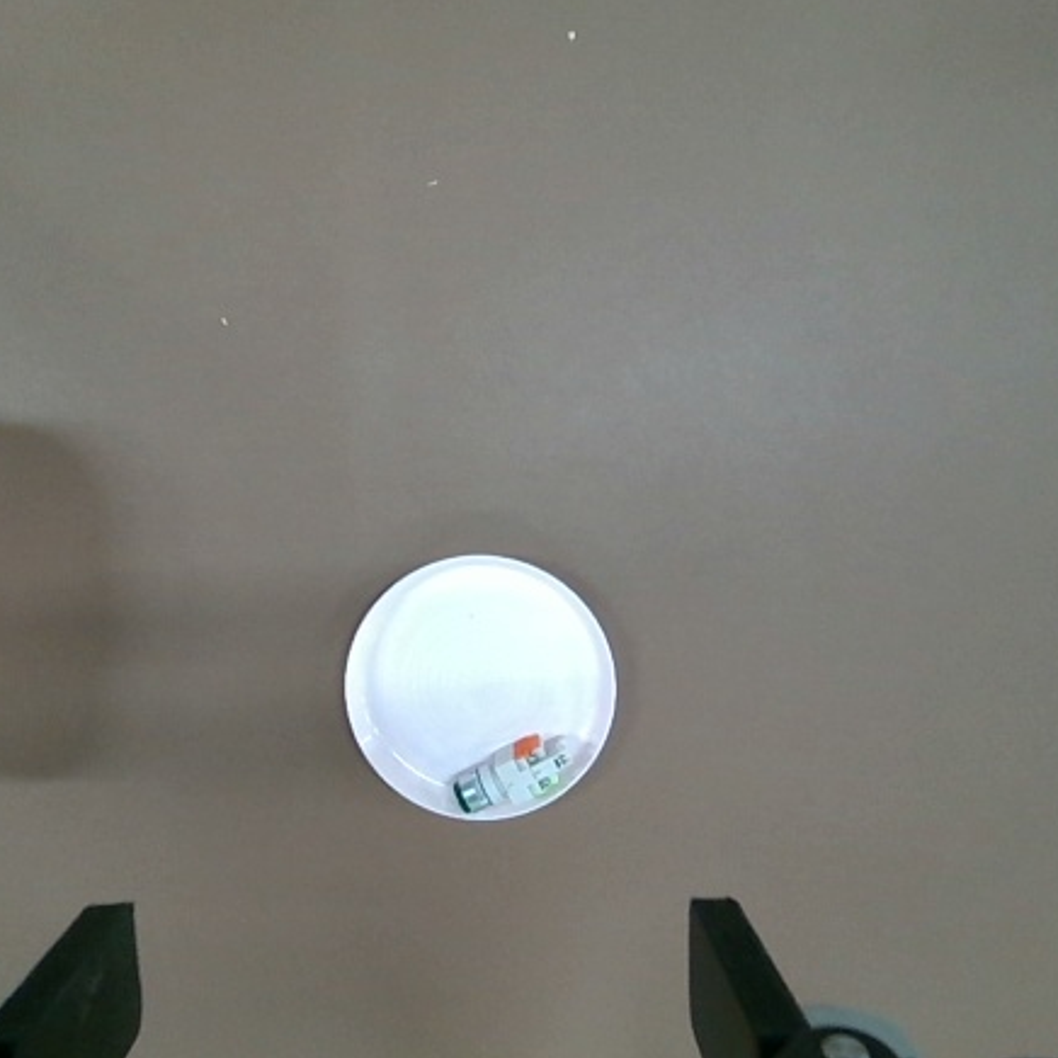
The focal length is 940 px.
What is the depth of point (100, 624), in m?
0.665
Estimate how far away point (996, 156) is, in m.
0.599
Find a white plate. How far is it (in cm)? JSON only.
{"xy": [479, 656], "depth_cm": 64.9}
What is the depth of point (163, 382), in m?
0.642
